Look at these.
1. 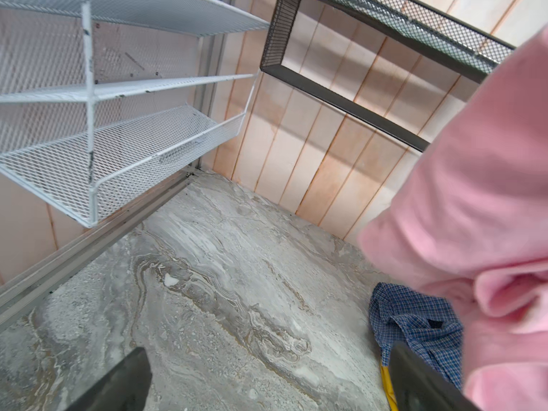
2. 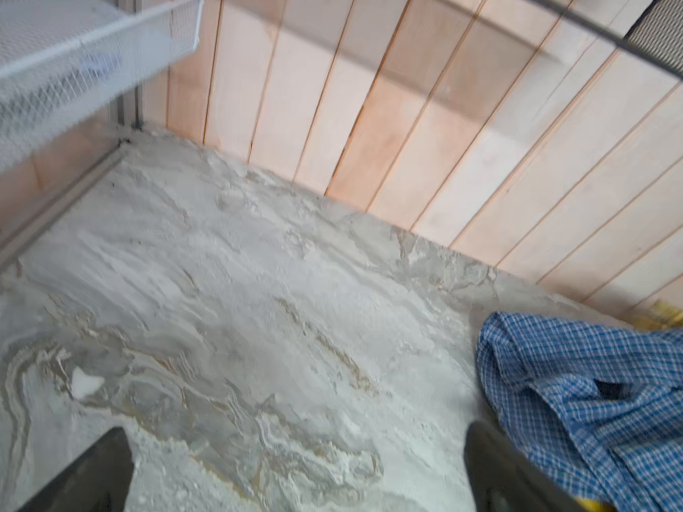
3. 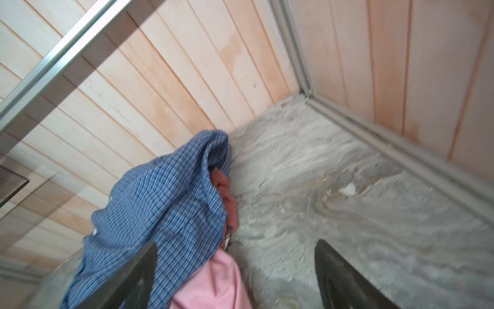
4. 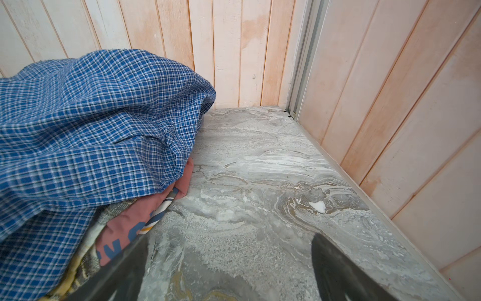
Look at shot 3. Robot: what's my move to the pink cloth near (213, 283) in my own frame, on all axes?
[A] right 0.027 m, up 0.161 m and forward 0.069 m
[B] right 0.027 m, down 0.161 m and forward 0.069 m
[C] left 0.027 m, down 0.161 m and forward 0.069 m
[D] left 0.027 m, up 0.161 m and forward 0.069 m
[C] left 0.027 m, down 0.161 m and forward 0.069 m

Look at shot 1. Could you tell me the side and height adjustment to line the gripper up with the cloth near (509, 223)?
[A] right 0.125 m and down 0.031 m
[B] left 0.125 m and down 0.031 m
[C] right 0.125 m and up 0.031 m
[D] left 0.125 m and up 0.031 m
[C] right 0.125 m and up 0.031 m

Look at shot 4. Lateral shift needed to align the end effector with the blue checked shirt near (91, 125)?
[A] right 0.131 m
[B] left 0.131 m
[B] left 0.131 m

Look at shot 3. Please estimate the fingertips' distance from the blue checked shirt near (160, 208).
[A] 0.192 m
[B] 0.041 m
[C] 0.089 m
[A] 0.192 m

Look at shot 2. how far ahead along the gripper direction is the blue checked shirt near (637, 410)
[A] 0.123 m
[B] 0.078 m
[A] 0.123 m

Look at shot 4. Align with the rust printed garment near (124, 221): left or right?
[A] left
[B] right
[A] left

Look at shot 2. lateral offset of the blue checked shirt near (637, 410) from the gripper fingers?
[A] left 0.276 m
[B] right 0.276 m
[B] right 0.276 m

